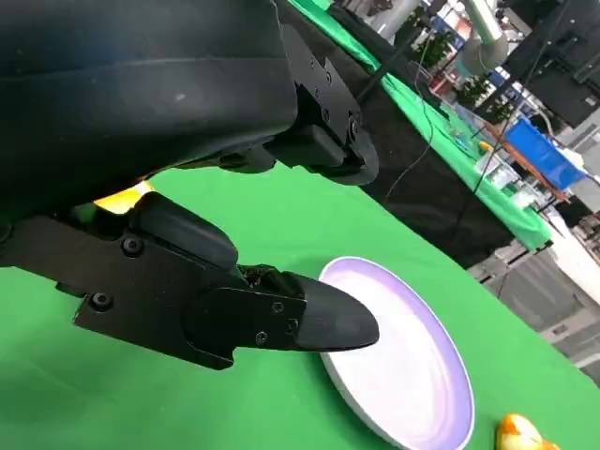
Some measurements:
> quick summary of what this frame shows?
A black gripper is over a green-covered table with a white, purple-rimmed plate and a partly visible orange and cream object, with a cluttered workspace behind.
> Which is more close to camera, the surface at 23,273 or the surface at 262,380?
surface at 23,273
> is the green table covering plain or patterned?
plain, no pattern
> For this image, determine the depth of the spot seen at 403,376. Answer in metres. Digits only.
0.356
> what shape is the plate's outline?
round, looks oval at this angle
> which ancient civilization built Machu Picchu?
the Inca
> Looking at this photo, what's the depth of the surface at 509,159 (metres)? Digits only.
1.082
> Where along the depth axis is the surface at 563,405, counting from the camera (metres)? Digits only.
0.536
